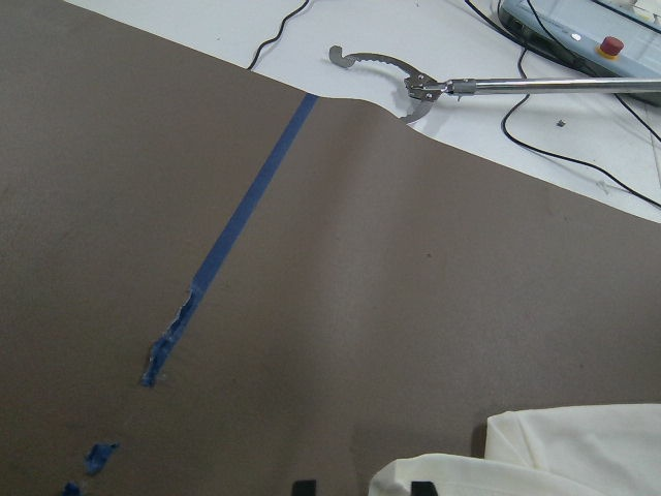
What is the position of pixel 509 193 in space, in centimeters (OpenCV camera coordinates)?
(13.6, -4.3, 36.6)

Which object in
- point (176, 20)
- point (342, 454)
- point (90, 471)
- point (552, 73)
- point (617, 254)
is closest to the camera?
point (90, 471)

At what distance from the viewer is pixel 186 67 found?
37.6cm

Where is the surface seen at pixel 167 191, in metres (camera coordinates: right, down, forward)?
(-0.102, -0.037, 0.301)

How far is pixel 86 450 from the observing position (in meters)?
0.208

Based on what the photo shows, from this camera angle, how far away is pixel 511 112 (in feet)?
2.043

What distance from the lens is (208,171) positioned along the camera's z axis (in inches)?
12.52

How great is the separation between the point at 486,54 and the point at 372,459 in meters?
0.646

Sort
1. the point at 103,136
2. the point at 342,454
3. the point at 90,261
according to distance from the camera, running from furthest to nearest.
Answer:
the point at 103,136 → the point at 90,261 → the point at 342,454

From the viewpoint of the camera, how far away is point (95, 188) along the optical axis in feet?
0.955

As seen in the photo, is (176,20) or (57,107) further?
(176,20)

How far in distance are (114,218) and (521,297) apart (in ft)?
0.838

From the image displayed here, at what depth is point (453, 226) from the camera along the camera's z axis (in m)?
0.334

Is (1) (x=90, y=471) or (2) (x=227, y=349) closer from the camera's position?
(1) (x=90, y=471)

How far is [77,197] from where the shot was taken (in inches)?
11.20

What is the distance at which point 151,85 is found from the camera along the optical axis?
35.6 centimetres

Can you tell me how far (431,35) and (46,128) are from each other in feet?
1.845

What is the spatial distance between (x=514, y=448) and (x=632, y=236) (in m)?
0.215

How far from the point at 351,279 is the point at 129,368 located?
130 millimetres

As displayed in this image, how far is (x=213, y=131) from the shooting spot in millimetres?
341

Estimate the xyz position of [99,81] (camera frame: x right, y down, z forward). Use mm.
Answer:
(-168, -123, 348)

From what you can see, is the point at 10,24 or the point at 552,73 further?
the point at 552,73

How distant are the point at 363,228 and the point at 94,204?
0.165 metres
